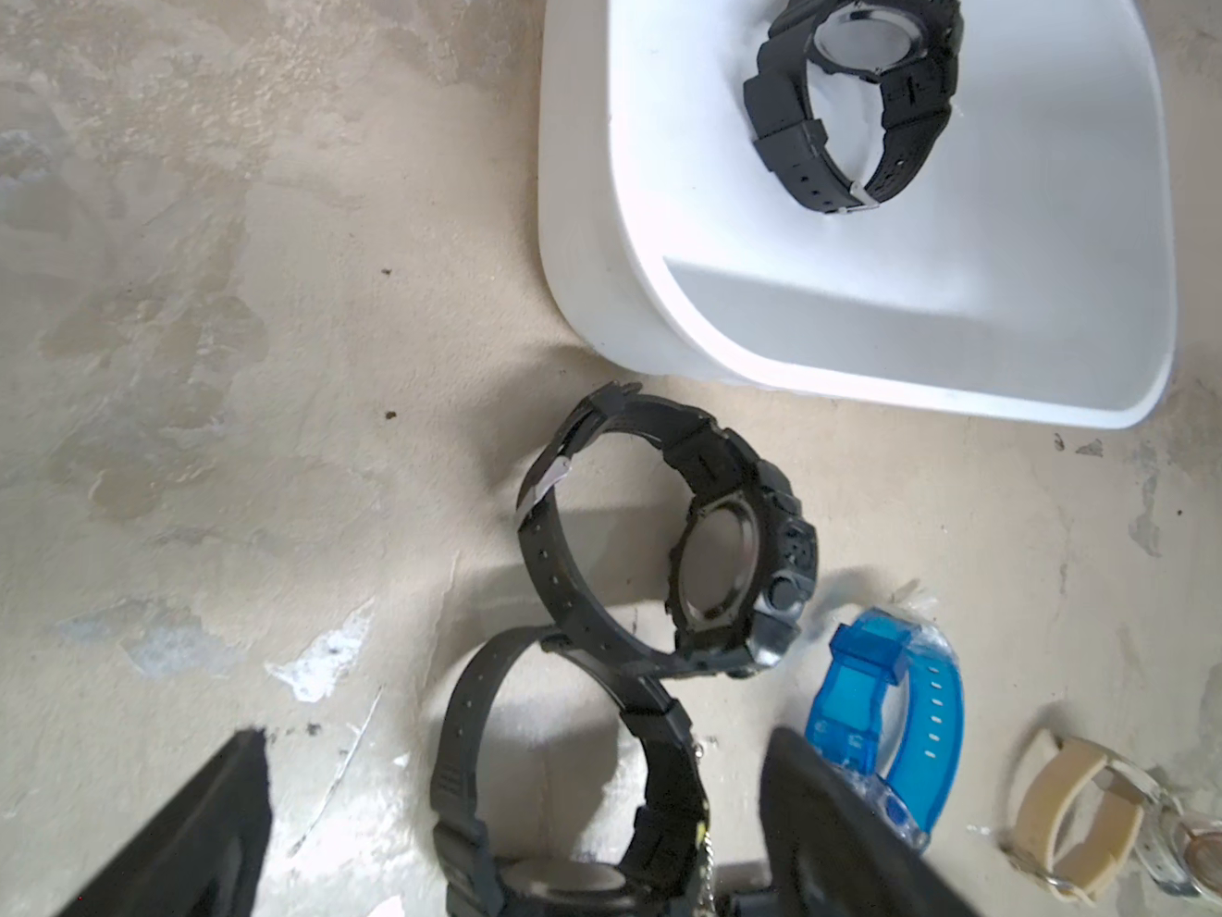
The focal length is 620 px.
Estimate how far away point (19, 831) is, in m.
0.135
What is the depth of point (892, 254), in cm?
26.0
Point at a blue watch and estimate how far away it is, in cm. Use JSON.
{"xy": [878, 656], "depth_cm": 21.0}
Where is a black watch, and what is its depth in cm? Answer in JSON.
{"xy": [748, 551], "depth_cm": 16.8}
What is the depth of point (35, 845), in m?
0.136
